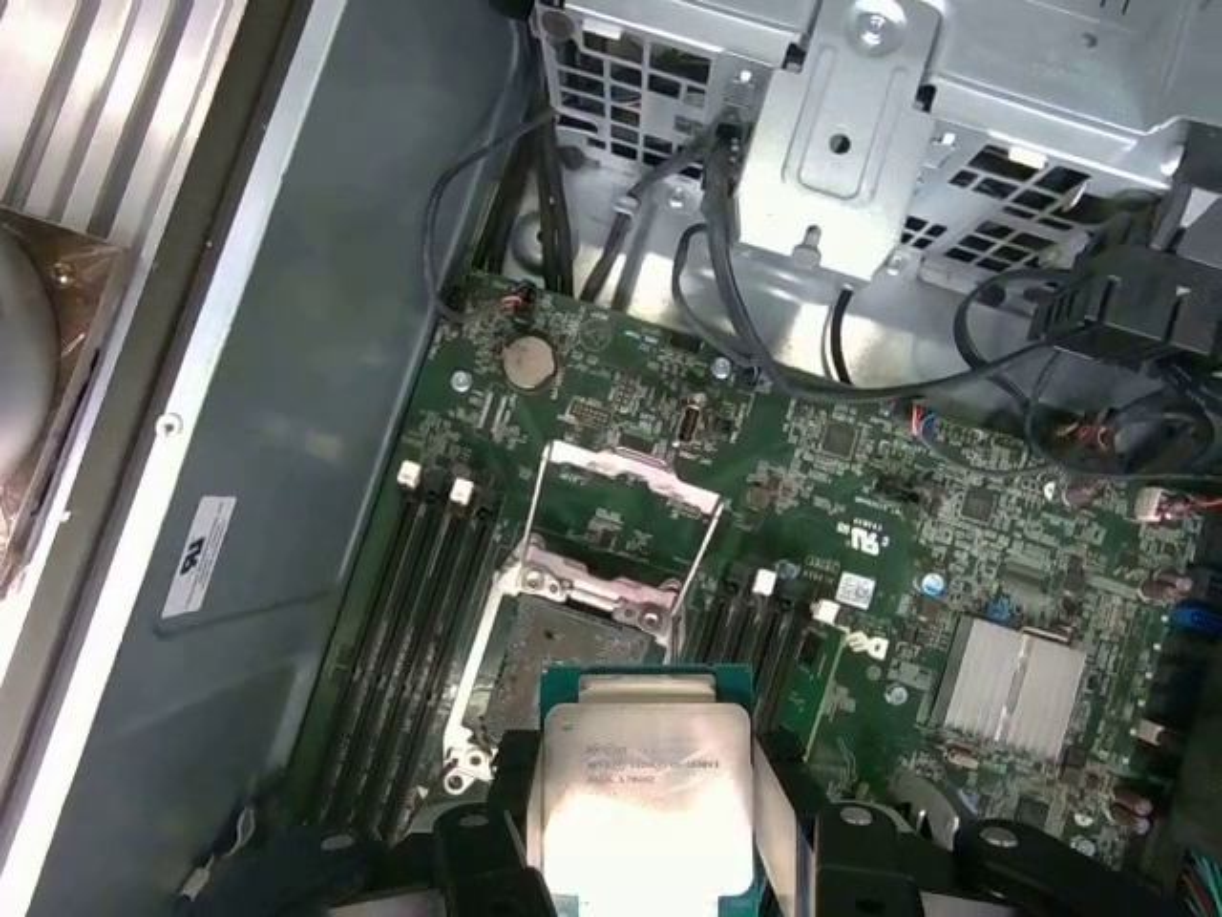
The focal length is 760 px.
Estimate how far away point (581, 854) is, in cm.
15.1
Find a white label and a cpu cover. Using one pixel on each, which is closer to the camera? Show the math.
White label: pixel (197, 558), depth ~ 18.3 cm
Cpu cover: pixel (632, 470), depth ~ 29.1 cm
Comparison: 18.3 < 29.1
Answer: white label
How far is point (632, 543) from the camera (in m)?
0.290
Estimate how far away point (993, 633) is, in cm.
27.7
